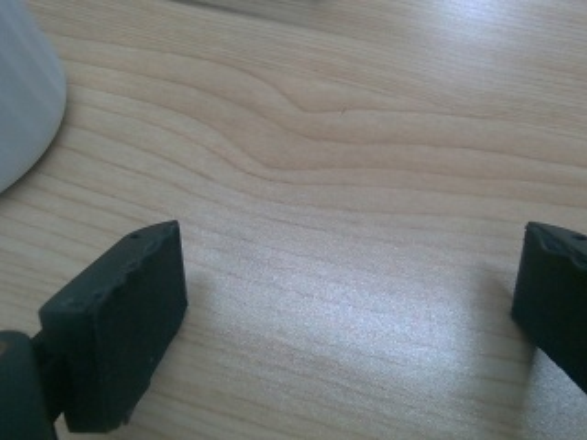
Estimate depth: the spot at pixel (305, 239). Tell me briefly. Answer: Looks like 4.4in.
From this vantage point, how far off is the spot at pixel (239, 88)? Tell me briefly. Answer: 5.5in from the camera.
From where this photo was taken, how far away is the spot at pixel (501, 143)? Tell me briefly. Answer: 4.9in from the camera.
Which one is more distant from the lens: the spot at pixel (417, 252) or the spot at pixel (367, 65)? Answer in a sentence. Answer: I'd go with the spot at pixel (367, 65).
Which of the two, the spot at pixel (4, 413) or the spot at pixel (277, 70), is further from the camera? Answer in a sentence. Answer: The spot at pixel (277, 70) sits farther back.
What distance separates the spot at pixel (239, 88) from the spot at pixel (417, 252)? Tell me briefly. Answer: Just about 3.2in.
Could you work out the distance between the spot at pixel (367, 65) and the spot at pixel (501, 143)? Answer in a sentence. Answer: I get 2.1in.
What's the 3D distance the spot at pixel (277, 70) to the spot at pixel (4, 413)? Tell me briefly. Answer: About 4.9in.
